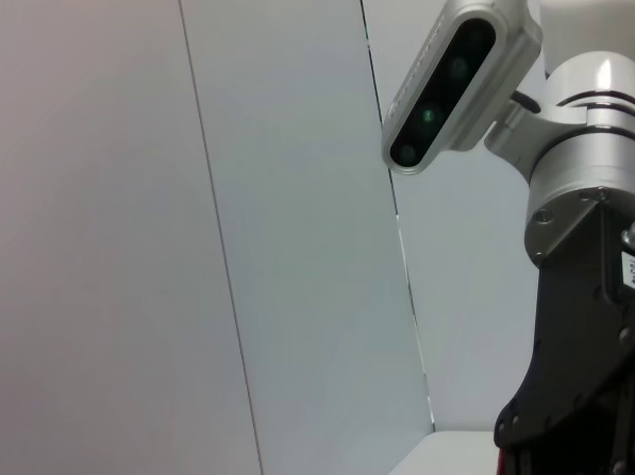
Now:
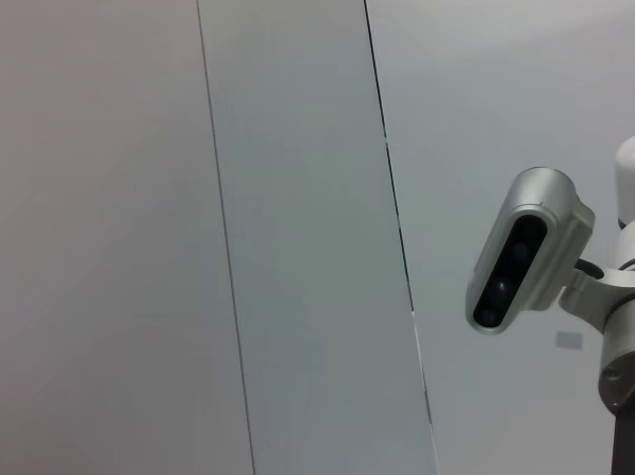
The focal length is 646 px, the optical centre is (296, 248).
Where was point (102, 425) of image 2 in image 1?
[81, 324]
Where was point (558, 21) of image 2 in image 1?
out of view
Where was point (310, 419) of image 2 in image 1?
[289, 313]
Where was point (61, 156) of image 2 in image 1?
[12, 51]
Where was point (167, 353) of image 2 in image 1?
[141, 253]
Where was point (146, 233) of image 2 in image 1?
[110, 132]
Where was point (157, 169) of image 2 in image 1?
[117, 64]
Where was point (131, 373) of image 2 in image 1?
[106, 273]
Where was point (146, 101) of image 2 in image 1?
out of view
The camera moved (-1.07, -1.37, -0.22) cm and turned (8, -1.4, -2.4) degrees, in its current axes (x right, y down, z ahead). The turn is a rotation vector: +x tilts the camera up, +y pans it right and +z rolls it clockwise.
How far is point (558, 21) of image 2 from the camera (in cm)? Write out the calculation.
Same point in image 1: out of view, so can't triangulate
Estimated depth ≈ 64.8 cm
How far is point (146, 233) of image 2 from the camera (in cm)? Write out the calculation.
Same point in image 1: (110, 132)
Lens distortion: small
Without the rotation = (110, 132) rotated by (-8, 1.4, 2.4) degrees = (133, 217)
Shift in y = 217 − 233 = -16 px
Pixels from centre = 217 − 248 = -31 px
Depth = (focal length × move down − pixels from centre × move ahead) ÷ shift = (646 × (-1.37) − (-31) × (-0.22)) ÷ (-16) = (-885.02 − 6.82) ÷ (-16) = -891.84 ÷ (-16) = 55.7 cm
